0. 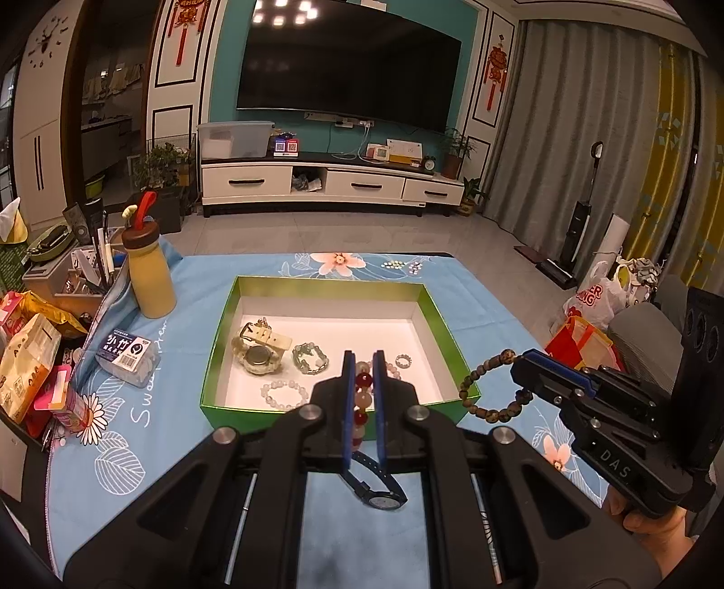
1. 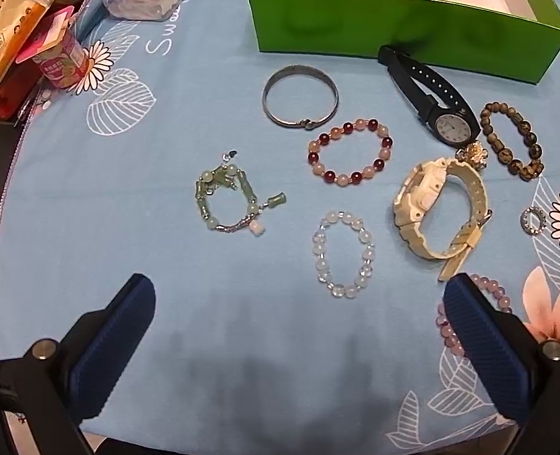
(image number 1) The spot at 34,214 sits 263 mm from the camera.
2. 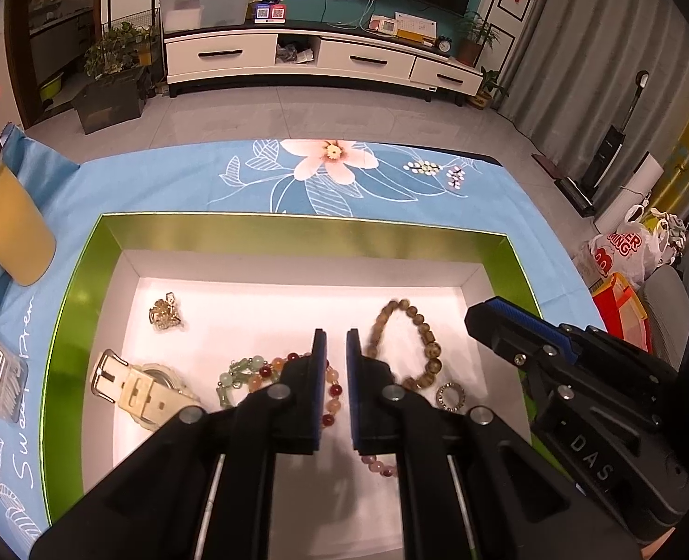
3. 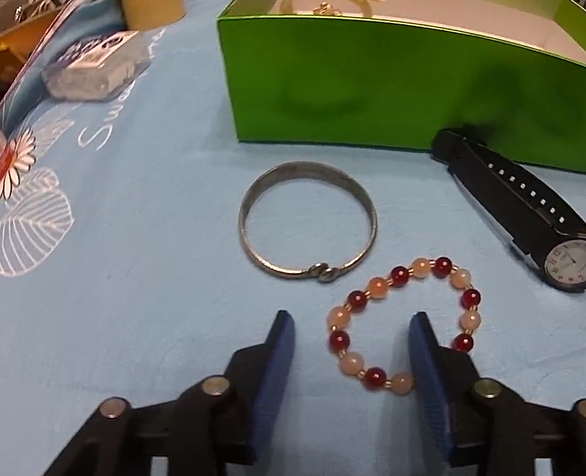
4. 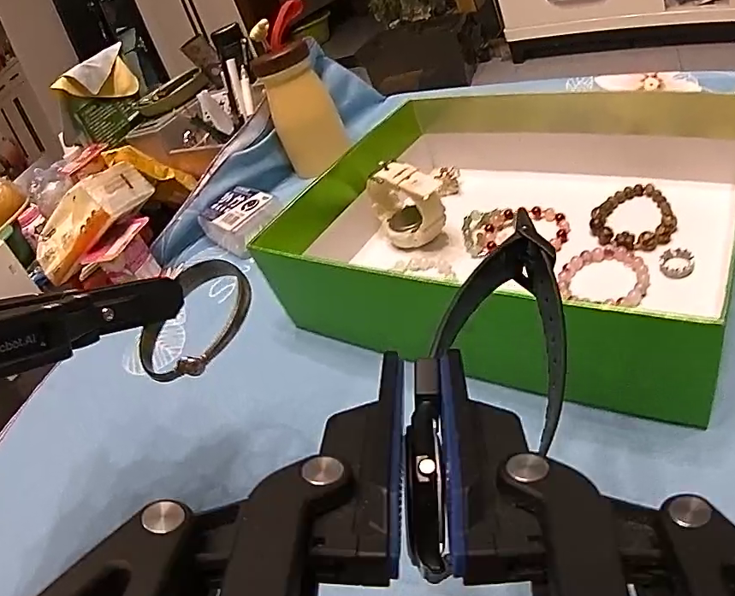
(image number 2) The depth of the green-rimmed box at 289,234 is 160 mm.
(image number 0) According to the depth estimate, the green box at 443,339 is 346 mm from the camera.
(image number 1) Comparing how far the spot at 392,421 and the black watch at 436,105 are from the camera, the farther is the black watch at 436,105.
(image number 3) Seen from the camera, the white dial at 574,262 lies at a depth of 118 mm.
